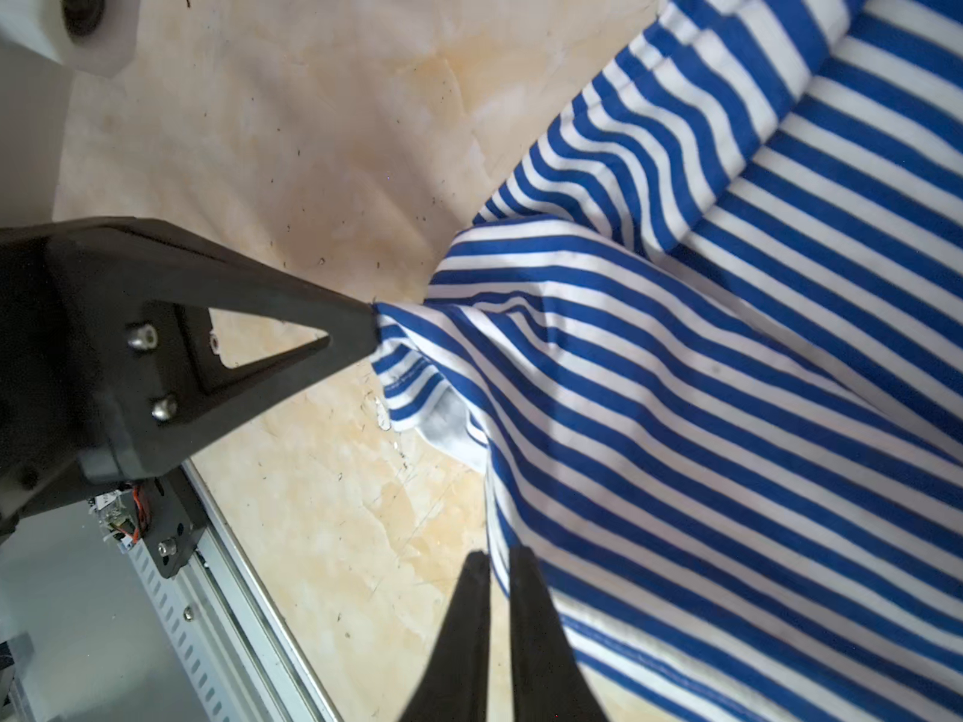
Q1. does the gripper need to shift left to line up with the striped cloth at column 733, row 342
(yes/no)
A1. no

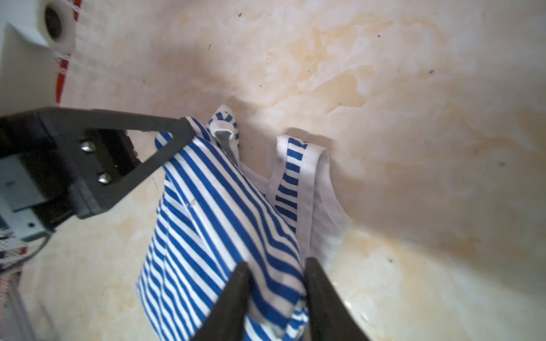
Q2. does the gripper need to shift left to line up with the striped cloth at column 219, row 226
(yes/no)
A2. yes

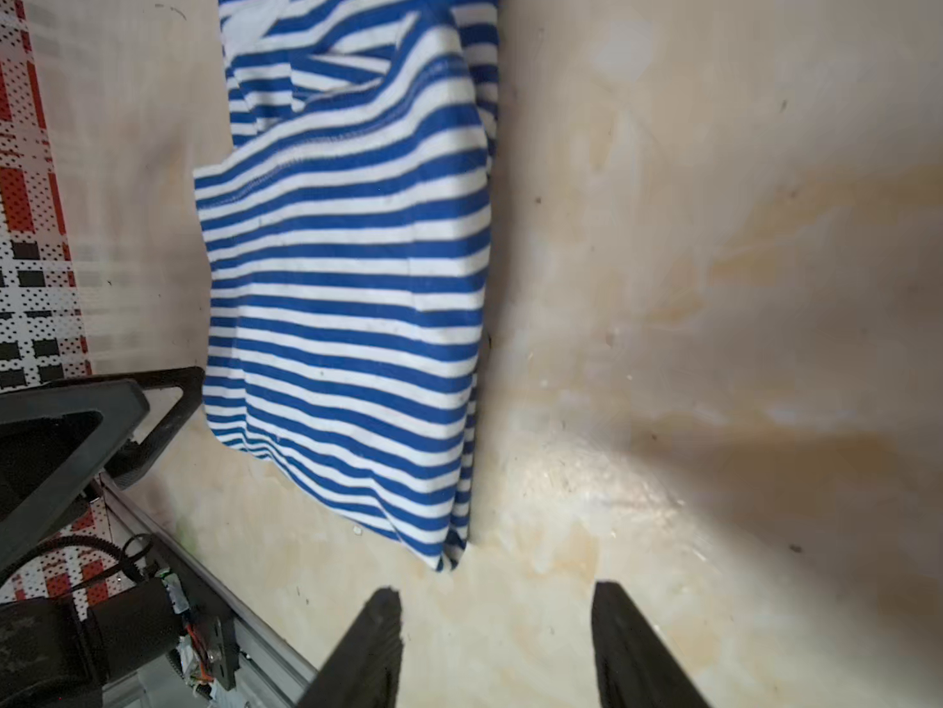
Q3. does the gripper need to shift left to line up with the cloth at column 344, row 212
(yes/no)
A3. yes

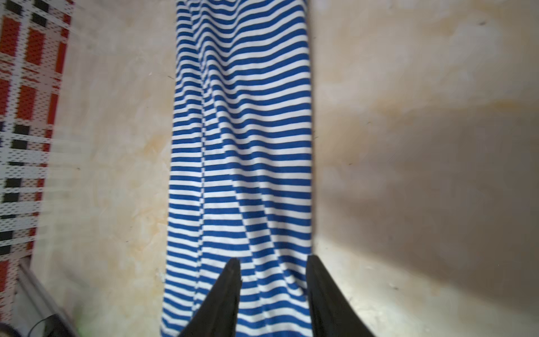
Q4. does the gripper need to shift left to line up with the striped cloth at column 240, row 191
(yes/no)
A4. yes

